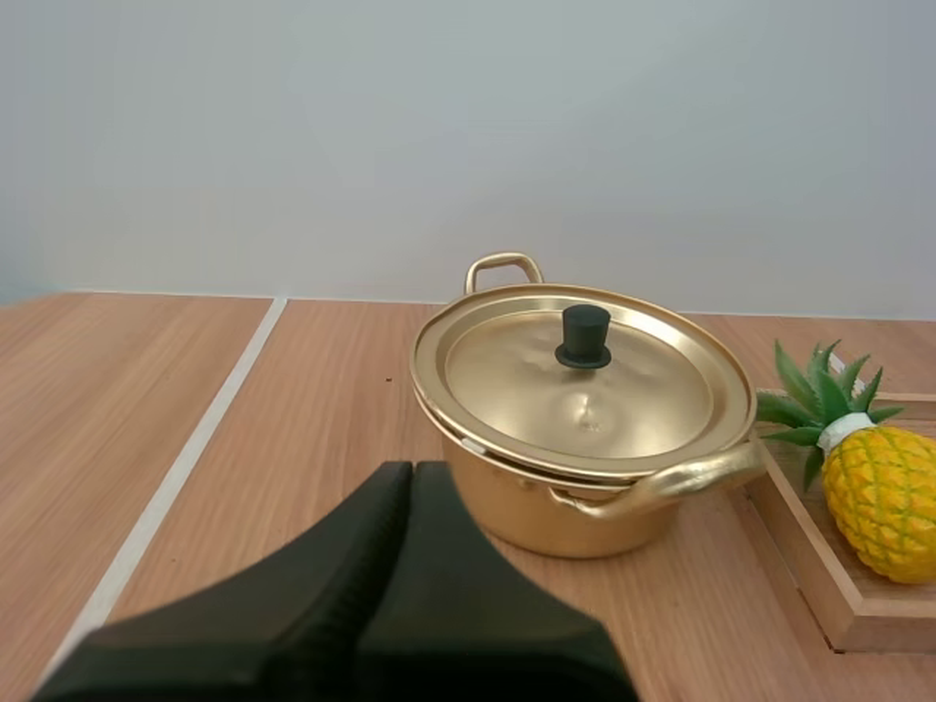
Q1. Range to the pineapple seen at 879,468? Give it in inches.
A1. ~9.9 inches

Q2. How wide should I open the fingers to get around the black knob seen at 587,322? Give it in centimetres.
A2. ~2.0 centimetres

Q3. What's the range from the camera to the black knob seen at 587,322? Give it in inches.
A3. ~10.7 inches

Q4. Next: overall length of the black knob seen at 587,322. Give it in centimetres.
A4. ~3.1 centimetres

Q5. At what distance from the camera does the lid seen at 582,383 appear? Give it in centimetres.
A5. ~27.1 centimetres

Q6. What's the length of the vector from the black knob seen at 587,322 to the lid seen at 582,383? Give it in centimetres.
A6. ~2.9 centimetres

